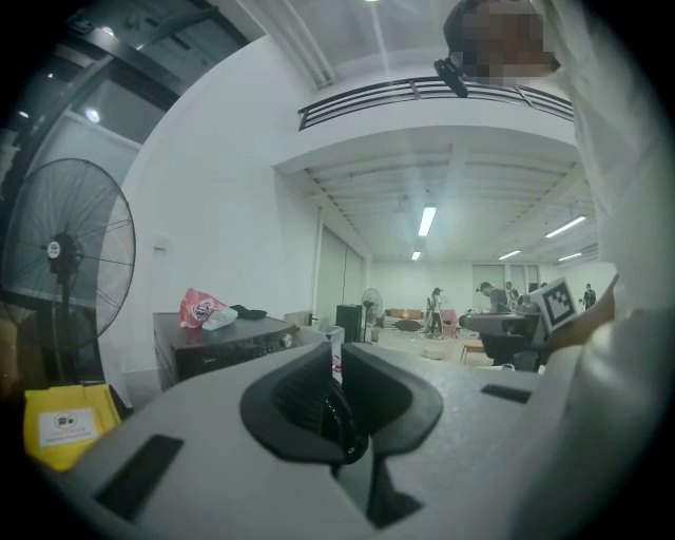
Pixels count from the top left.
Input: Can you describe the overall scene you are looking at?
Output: I'm in a large white-walled indoor space with a railed upper level and bright ceiling lights, seen through a wide round lens. My gripper is in the foreground, with a dark box-shaped appliance holding some bags beyond it and a person close by on the right. Several other people are farther back in the room.
Input: Find the real distance, not the image one, between the machine at pixel (216,347) and pixel (389,215). (Unit: cm) Roughly is fine. Write numbers in words.
Output: Three hundred fifty-two centimetres
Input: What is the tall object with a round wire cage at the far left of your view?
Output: A black fan
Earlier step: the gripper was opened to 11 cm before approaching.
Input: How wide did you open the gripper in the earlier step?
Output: I opened the gripper to 11 cm.
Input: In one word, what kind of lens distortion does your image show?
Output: Fisheye
Input: how far away is the machine at pixel (216,347) from the camera in this shot
(Unit: cm) Roughly is fine. Write numbers in words.
Output: Forty-two centimetres
